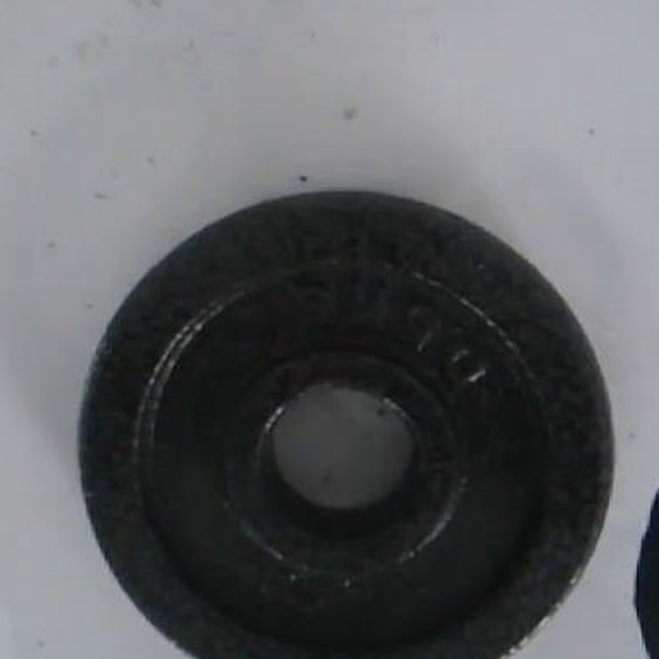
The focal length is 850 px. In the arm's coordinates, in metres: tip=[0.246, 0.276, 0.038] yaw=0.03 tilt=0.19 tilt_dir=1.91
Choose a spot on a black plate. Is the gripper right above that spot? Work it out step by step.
Black plate: pixel (344, 448)
Going straight down, the gripper lands at: (322, 459)
Error right in the image ~ 0.004 m
Error up in the image ~ 0.002 m
Image right, in the arm's axes = (cos(yaw), sin(yaw)) = (cos(0.03), sin(0.03)) = (1.000, 0.030)
Image up, in the arm's axes = (-sin(yaw), cos(yaw)) = (-0.030, 1.000)
Move = error right * image right + error up * image up = 0.004 * (1.000, 0.030) + 0.002 * (-0.030, 1.000) = (0.004, 0.002) m
New position = tip + move = (0.246, 0.276) + (0.004, 0.002) = (0.250, 0.278) m
Length of the move = sqrt(0.004**2 + 0.002**2) = 0.004 m
Lined up (within 0.02 m)? 0.004 < 0.02, so yes
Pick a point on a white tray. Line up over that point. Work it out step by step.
White tray: pixel (544, 80)
Going straight down, the gripper lands at: (322, 459)
Error right in the image ~ 0.036 m
Error up in the image ~ 0.068 m
Image right, in the arm's axes = (cos(yaw), sin(yaw)) = (cos(0.03), sin(0.03)) = (1.000, 0.030)
Image up, in the arm's axes = (-sin(yaw), cos(yaw)) = (-0.030, 1.000)
Move = error right * image right + error up * image up = 0.036 * (1.000, 0.030) + 0.068 * (-0.030, 1.000) = (0.034, 0.069) m
New position = tip + move = (0.246, 0.276) + (0.034, 0.069) = (0.280, 0.345) m
Length of the move = sqrt(0.034**2 + 0.069**2) = 0.077 m
Lined up before moving (within 0.02 m)? 0.077 >= 0.02, so no
